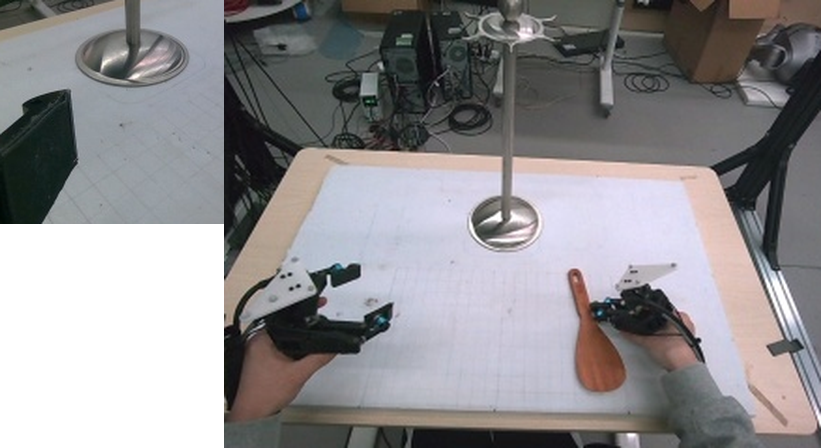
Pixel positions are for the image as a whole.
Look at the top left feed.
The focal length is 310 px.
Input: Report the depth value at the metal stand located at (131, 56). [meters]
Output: That's 0.402 m.
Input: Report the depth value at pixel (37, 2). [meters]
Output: That's 2.002 m.
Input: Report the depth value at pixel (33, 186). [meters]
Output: That's 0.076 m.
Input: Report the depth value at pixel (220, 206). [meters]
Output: That's 0.234 m.
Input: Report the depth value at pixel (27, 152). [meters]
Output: That's 0.074 m.
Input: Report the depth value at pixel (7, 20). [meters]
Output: That's 1.973 m.
